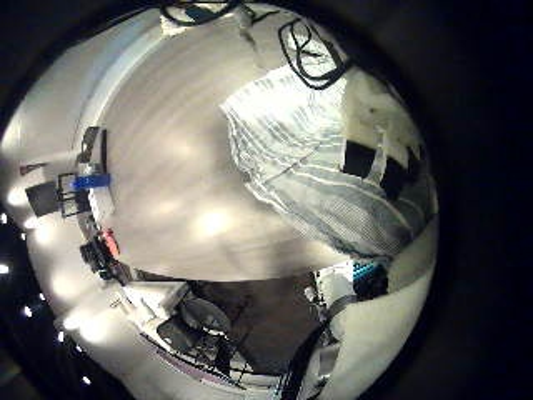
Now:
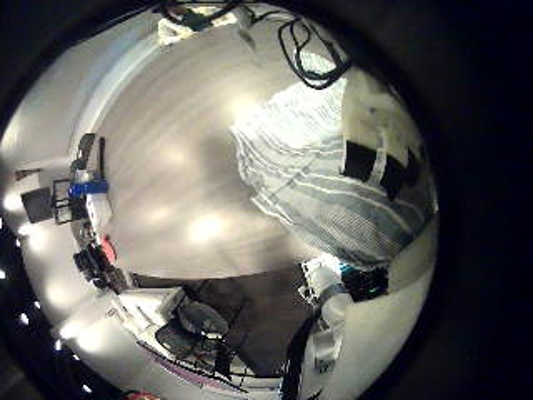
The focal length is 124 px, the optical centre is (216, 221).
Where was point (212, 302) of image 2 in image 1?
[215, 299]
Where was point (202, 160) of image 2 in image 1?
[206, 151]
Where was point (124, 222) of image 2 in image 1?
[125, 216]
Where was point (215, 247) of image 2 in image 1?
[219, 246]
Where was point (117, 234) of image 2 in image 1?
[119, 228]
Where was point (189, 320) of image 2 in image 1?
[191, 316]
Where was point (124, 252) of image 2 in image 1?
[125, 247]
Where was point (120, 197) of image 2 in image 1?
[122, 191]
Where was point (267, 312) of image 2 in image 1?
[270, 311]
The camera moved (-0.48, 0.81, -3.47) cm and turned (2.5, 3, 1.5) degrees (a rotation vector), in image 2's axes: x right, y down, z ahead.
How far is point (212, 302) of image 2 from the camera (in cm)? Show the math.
Match in image 1: (215, 299)
Lens distortion: too large to triangulate
Estimated depth ≈ 152.8 cm
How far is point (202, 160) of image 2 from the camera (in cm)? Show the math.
Match in image 1: (206, 151)
Lens distortion: too large to triangulate
Estimated depth ≈ 33.6 cm
